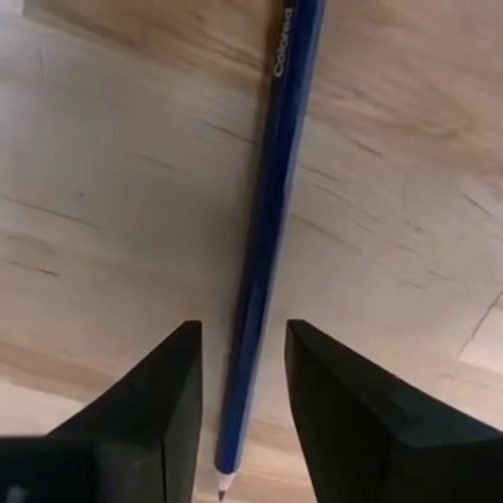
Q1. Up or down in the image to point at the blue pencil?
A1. Up

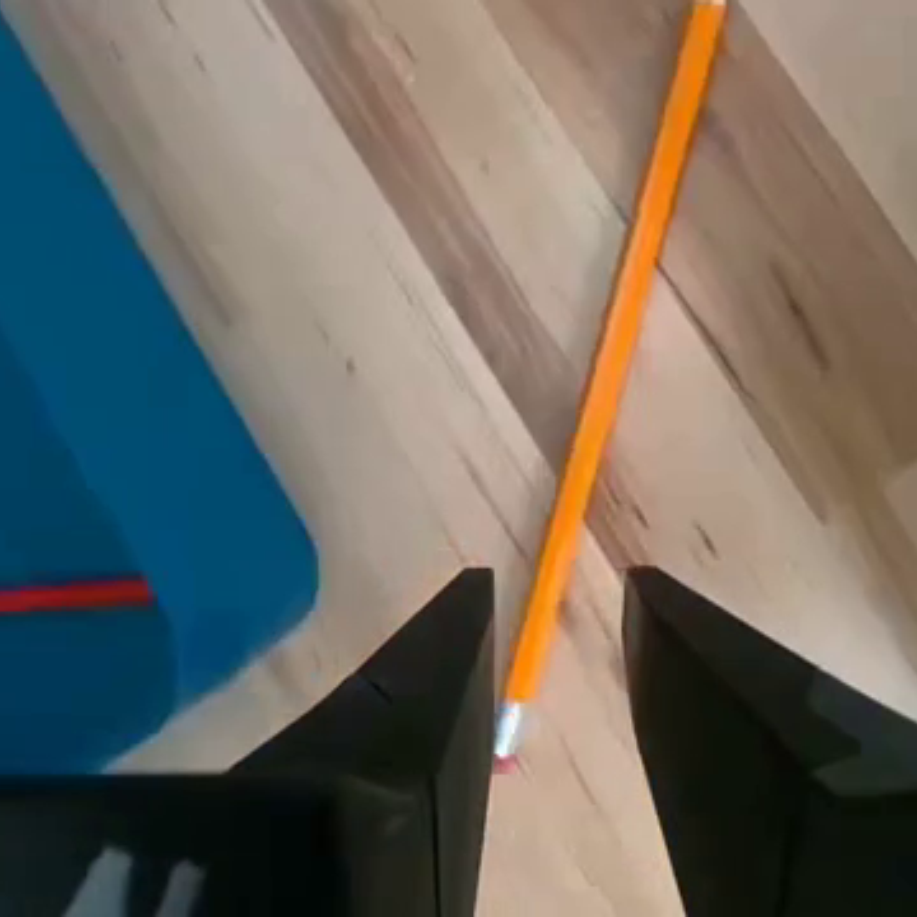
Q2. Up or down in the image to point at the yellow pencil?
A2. Up

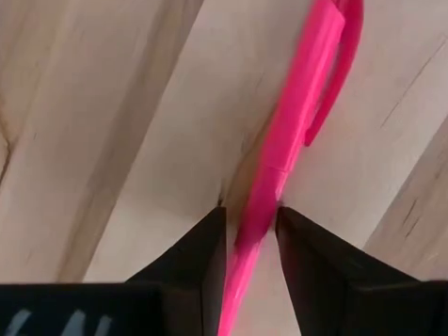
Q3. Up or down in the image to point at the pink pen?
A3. Up

